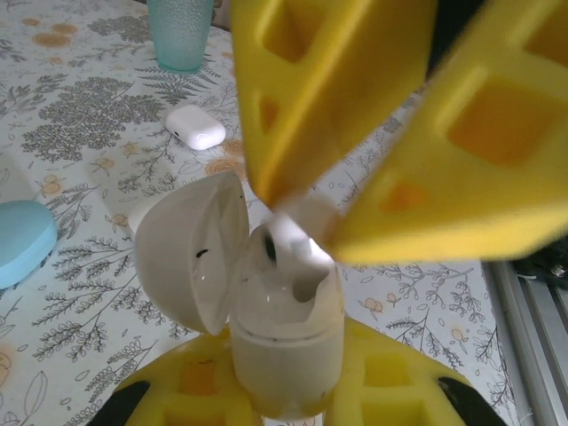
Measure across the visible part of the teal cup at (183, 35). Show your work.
Real size ≈ 6.4 cm
Edges: (152, 35), (207, 35)
Size in the image = 207 - 152 = 55 px
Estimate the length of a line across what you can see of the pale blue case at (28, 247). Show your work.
Real size ≈ 4.8 cm
Edges: (28, 201), (28, 274)
Size in the image = 274 - 201 = 73 px
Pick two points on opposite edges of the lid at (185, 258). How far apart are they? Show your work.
Real size ≈ 3.0 cm
Edges: (170, 317), (207, 177)
Size in the image = sqrt((207 - 170)^2 + (317 - 177)^2) = 145 px
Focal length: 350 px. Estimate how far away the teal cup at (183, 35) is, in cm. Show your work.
Depth = focal length * real size / size in the image = 350 * 6.4 / 55 = 40.7 cm
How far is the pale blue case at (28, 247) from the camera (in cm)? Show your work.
Depth = focal length * real size / size in the image = 350 * 4.8 / 73 = 23.0 cm
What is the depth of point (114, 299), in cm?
21.8
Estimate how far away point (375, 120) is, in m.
0.083
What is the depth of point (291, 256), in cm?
6.3
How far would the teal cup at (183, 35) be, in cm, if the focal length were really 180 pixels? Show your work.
Depth = focal length * real size / size in the image = 180 * 6.4 / 55 = 20.9 cm
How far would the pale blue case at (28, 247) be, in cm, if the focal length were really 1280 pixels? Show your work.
Depth = focal length * real size / size in the image = 1280 * 4.8 / 73 = 84.2 cm
